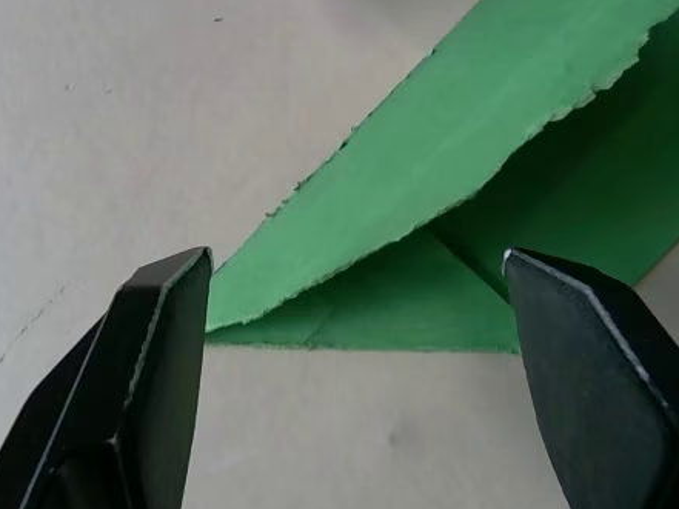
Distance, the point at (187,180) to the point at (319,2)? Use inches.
2.7
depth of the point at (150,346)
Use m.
0.067
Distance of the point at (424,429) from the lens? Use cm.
12.7
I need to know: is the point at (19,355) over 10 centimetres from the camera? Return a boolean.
True
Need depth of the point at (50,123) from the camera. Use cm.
19.7
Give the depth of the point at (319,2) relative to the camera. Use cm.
18.1
